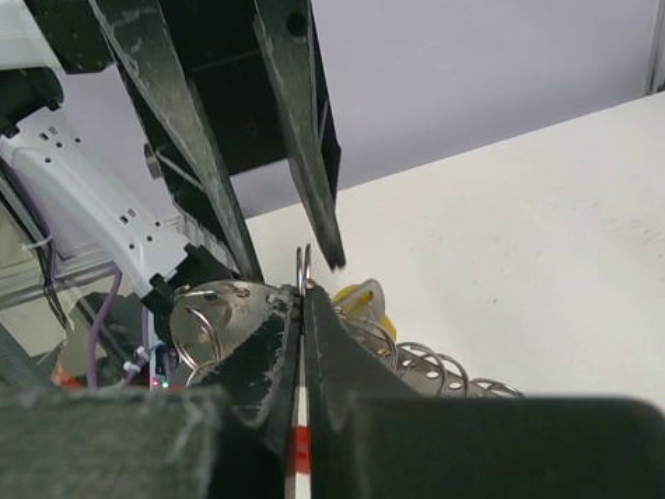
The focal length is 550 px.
From the lens, the point at <368, 53> is about 77.0 cm away.
From the lens, the point at <455, 185> is about 77.8 cm away.
From the lens, the point at <419, 290> is about 64.2 cm away.
From the lens, the point at <632, 345> is about 53.7 cm away.
